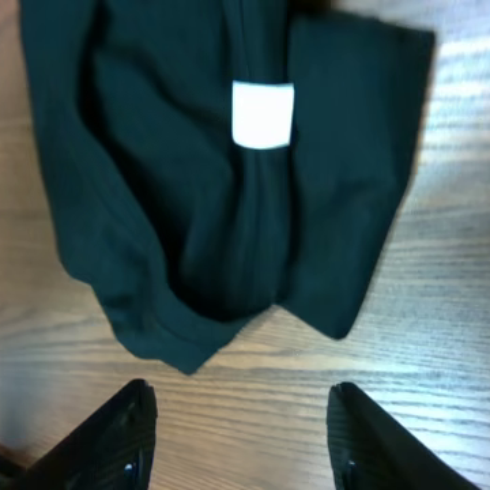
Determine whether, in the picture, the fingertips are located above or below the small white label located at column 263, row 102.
In the picture, the fingertips are below the small white label located at column 263, row 102.
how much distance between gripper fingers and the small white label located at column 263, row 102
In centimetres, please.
14 centimetres away.
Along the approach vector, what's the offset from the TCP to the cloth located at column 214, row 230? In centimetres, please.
About 12 centimetres, forward only.
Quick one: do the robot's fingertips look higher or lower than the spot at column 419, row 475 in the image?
In the image, the robot's fingertips appear higher than the spot at column 419, row 475.
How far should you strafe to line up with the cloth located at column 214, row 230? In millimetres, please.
Best guess: 13 millimetres left.
